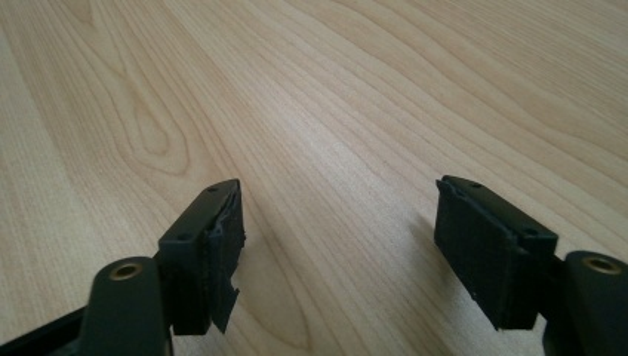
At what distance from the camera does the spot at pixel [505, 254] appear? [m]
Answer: 0.065 m
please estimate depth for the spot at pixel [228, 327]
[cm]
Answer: 10.4 cm
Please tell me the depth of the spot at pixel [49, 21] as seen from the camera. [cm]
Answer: 18.0 cm
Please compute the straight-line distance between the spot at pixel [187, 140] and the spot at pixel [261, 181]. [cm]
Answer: 3.9 cm
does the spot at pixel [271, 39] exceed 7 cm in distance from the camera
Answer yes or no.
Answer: yes
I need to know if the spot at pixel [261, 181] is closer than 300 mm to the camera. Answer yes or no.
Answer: yes
